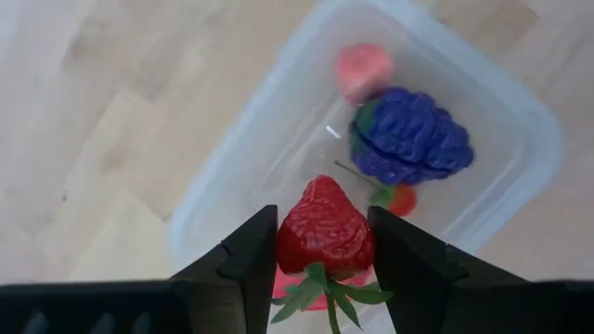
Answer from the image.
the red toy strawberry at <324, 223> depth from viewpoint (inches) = 3.5
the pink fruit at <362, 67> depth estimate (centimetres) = 15.0
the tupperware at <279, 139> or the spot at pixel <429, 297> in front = spot at pixel <429, 297>
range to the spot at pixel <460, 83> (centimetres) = 16.7
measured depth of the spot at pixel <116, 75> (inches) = 8.5
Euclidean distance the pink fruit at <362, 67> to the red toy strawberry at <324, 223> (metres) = 0.093
